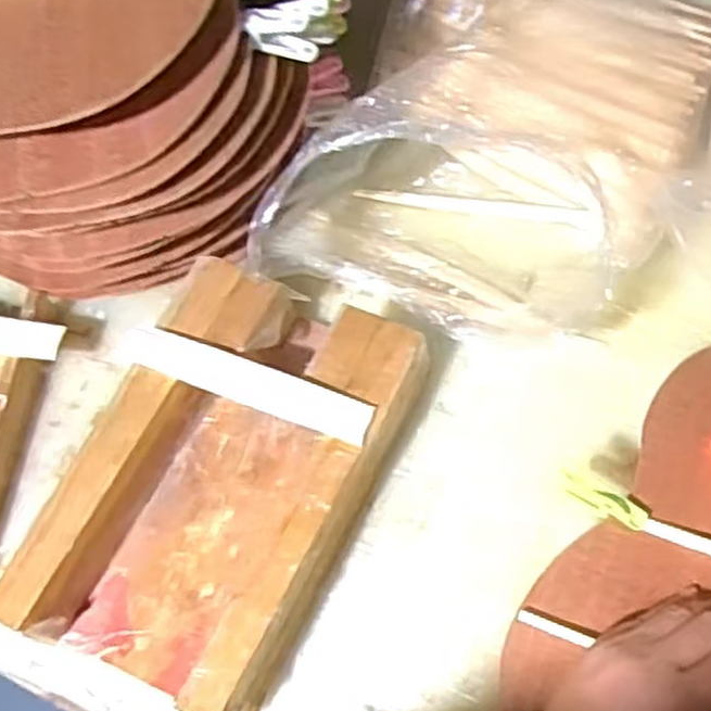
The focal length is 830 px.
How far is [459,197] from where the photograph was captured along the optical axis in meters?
0.65

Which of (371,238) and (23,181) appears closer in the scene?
(23,181)

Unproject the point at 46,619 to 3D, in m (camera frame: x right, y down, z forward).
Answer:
(-0.187, 0.164, 0.533)

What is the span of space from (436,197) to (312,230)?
10.3 centimetres

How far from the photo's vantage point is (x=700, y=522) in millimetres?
466

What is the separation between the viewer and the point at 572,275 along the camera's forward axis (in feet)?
2.00

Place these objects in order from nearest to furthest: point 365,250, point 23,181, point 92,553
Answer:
point 23,181, point 92,553, point 365,250

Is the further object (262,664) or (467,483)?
(467,483)

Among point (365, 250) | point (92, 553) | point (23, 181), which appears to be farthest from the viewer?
point (365, 250)

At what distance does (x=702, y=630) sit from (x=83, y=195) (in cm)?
41.6

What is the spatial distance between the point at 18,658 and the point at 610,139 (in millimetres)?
541

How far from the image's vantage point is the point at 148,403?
1.856ft

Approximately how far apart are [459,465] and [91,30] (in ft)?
1.14

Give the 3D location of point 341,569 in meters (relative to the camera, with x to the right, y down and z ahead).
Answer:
(-0.008, 0.144, 0.556)

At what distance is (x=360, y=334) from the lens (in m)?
0.56

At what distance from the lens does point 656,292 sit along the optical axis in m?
0.59

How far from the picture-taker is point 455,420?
1.934 ft

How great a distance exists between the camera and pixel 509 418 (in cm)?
59.4

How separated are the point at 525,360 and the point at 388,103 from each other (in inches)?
8.02

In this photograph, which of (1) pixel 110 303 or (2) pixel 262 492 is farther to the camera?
(1) pixel 110 303

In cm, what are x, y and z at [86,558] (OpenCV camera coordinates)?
(-16.9, 13.1, 55.2)

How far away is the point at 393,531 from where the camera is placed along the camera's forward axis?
0.57m

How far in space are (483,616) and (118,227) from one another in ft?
1.18
